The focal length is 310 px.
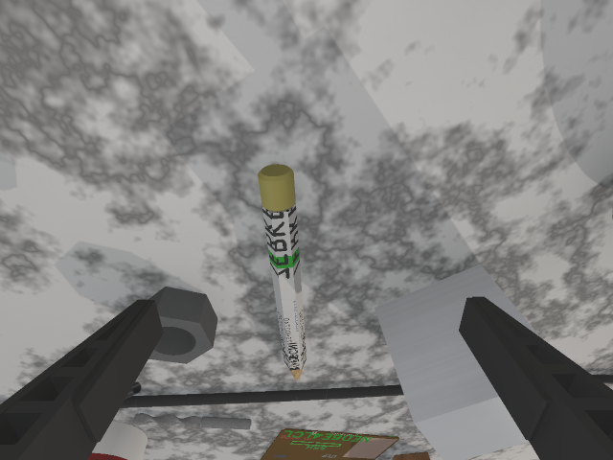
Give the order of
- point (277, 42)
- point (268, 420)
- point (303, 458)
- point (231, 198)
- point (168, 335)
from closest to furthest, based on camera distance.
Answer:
point (277, 42)
point (231, 198)
point (168, 335)
point (268, 420)
point (303, 458)

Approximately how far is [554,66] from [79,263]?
0.505 ft

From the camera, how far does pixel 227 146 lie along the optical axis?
86 millimetres

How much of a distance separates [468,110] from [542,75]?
0.020 metres

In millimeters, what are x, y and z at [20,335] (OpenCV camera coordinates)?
(-113, 42, 122)

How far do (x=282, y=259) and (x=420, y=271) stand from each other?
0.190ft

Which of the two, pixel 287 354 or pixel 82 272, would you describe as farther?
pixel 287 354

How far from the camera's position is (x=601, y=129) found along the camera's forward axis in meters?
0.094

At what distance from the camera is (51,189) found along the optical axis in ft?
0.291

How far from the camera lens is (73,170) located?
0.086m

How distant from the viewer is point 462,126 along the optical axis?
0.089 m

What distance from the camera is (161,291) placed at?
11.3 cm

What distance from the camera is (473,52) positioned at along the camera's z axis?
3.07 inches

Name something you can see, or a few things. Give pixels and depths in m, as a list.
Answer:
- nut [187,317]: 0.107 m
- block [448,366]: 0.102 m
- card [327,446]: 0.210 m
- pencil [284,260]: 0.100 m

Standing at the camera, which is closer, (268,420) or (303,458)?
(268,420)

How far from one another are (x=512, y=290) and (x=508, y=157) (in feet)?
0.220

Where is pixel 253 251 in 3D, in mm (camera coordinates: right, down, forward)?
(-19, 8, 109)

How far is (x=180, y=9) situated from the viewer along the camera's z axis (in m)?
0.068
